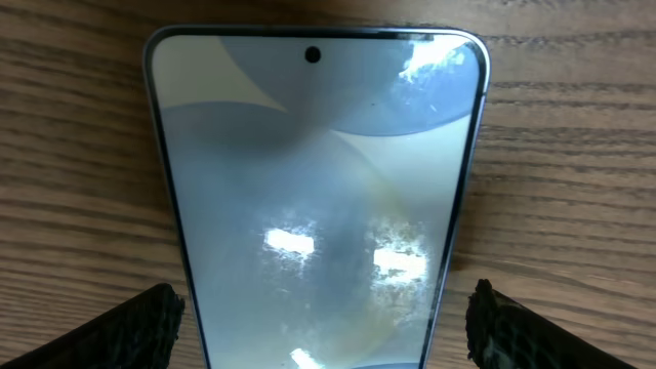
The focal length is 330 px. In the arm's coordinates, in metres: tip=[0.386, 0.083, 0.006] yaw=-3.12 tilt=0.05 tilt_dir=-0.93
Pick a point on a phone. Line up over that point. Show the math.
Phone: at (318, 121)
Going straight down, the gripper lands at: (325, 295)
Offset right in the image ≈ -0.001 m
Offset up in the image ≈ 0.052 m
Image right, in the arm's axes = (cos(yaw), sin(yaw)) = (cos(-3.12), sin(-3.12)) = (-1.000, -0.022)
Image up, in the arm's axes = (-sin(yaw), cos(yaw)) = (0.022, -1.000)
Move = offset right × image right + offset up × image up = -0.001 × (-1.000, -0.022) + 0.052 × (0.022, -1.000) = (0.002, -0.052) m
Goal = tip + move = (0.386, 0.083) + (0.002, -0.052) = (0.388, 0.031) m
Length of the move = √(0.002² + (-0.052)²) = 0.052 m
Already lined up (within 0.02 m)? 0.052 ≥ 0.02, so no
